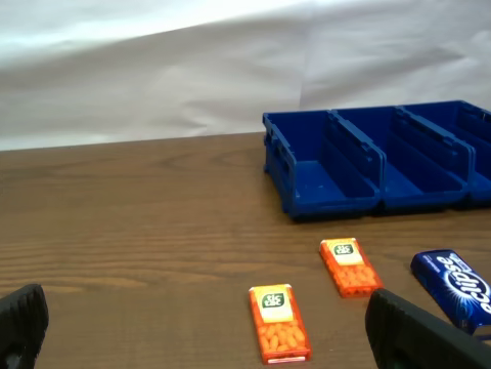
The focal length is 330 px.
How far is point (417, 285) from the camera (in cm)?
30.8
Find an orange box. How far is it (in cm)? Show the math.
Pixel: (284, 344)
Edge pixels: (256, 328), (300, 319)
Span in pixels = √((300 - 256)² + (328 - 319)²) = 45 px
Actual span ≈ 3.7 cm
Distance = focal length · actual span / span in pixels = 330 · 3.7 / 45 = 27.1 cm
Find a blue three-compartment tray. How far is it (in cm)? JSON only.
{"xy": [430, 155], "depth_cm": 41.4}
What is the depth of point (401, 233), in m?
0.37
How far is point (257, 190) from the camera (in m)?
0.46
